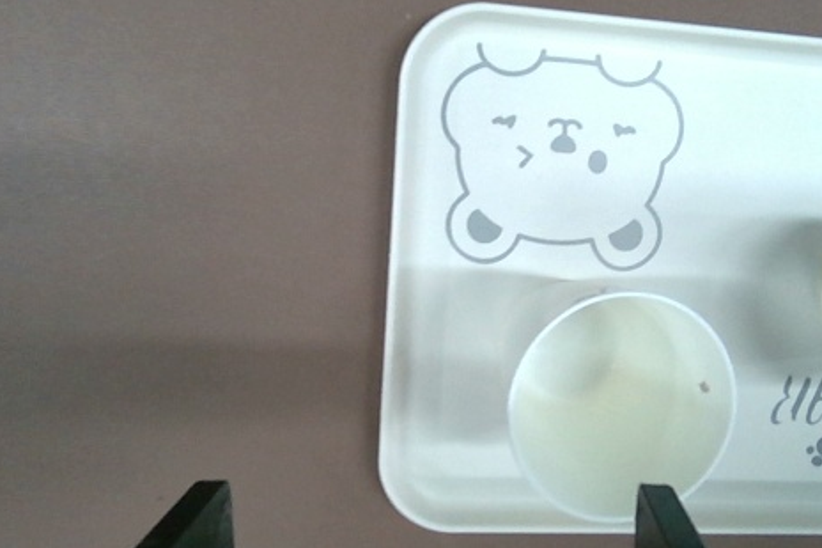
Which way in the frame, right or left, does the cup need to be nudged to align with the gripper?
Left.
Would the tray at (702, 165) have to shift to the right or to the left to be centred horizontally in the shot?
Left.
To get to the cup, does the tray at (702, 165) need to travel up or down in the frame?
Down.
